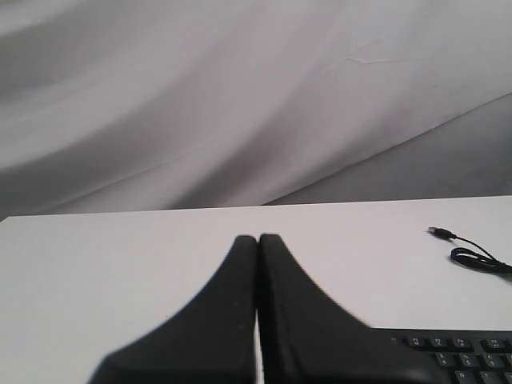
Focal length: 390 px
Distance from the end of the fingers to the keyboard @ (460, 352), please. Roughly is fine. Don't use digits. twenty-one centimetres
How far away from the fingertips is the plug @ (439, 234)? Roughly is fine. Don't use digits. thirty-seven centimetres
